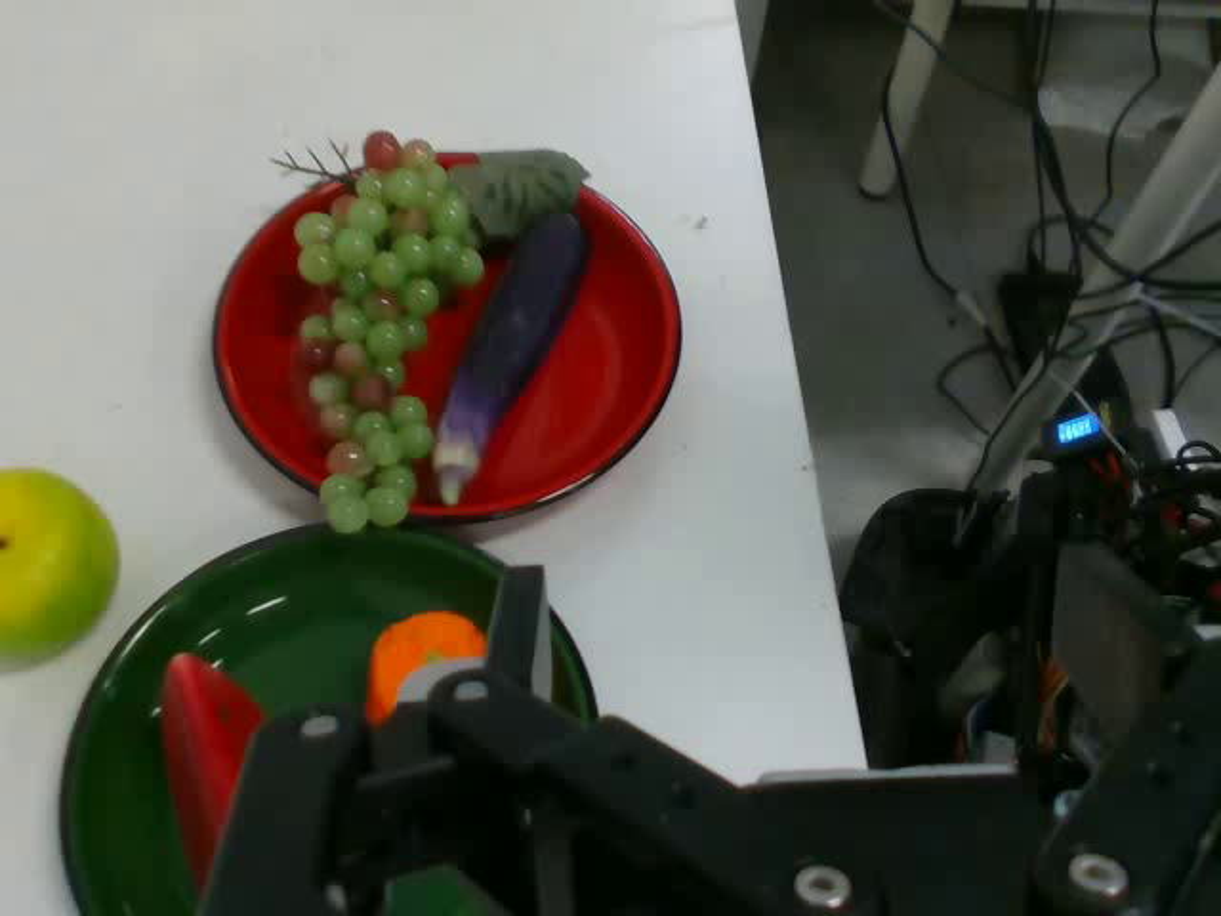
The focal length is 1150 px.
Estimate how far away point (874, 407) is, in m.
1.390
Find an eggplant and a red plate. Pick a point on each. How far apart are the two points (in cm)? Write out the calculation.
Eggplant: at (527, 310), depth ≈ 60.0 cm
Red plate: at (600, 390), depth ≈ 61.9 cm
Gap across the image ≈ 5.5 cm
Depth gap = 61.9 − 60.0 = 1.9 cm
Distance = √(gap across the image² + depth gap²) = √(5.5² + 1.9²) = 5.8 cm
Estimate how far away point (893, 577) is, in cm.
106.5
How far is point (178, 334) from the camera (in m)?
0.624
